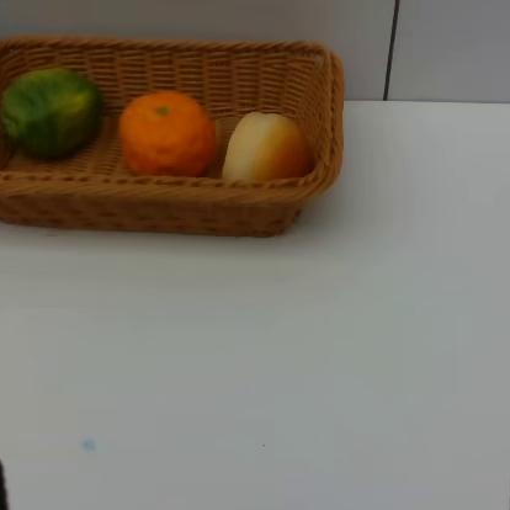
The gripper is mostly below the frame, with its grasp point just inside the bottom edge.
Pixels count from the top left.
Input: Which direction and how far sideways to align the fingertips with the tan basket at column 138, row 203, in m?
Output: left 0.069 m
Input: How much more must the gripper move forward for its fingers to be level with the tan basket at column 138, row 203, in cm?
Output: 40.4 cm
